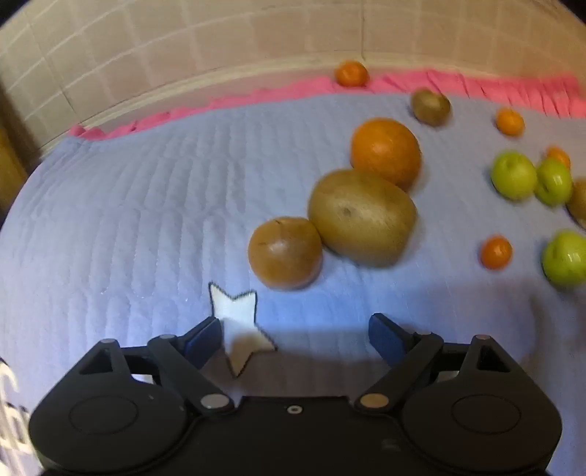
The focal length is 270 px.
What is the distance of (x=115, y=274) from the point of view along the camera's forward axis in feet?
0.559

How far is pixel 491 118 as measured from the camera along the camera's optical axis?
0.251 m

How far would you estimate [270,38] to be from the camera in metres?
0.267

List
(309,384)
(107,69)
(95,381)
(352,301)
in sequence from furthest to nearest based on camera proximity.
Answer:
(107,69) > (352,301) > (309,384) > (95,381)

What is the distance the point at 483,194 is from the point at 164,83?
1.353 feet

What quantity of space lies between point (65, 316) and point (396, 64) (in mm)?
473

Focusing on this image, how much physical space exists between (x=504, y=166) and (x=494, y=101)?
0.215m

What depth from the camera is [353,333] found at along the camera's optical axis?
0.491 ft

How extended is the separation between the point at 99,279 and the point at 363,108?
0.293m

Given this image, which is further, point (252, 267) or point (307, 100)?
point (307, 100)

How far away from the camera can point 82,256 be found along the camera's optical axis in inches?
6.99

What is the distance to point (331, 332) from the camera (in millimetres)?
150

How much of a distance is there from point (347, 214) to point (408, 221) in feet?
0.117

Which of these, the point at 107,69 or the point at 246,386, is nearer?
the point at 246,386

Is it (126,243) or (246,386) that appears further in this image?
(126,243)

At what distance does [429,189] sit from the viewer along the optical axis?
0.196m

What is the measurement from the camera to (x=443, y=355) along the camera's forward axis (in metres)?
0.083

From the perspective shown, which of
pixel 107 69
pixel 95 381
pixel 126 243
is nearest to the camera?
pixel 95 381

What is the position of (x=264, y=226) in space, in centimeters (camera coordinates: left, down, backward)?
(1.7, -1.7, -15.4)

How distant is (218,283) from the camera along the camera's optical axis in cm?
16.8

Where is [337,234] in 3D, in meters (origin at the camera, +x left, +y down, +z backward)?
(-0.024, -0.012, -0.153)

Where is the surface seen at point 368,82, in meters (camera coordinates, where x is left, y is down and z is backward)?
(-0.094, -0.220, -0.285)

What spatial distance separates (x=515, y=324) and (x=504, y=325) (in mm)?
12
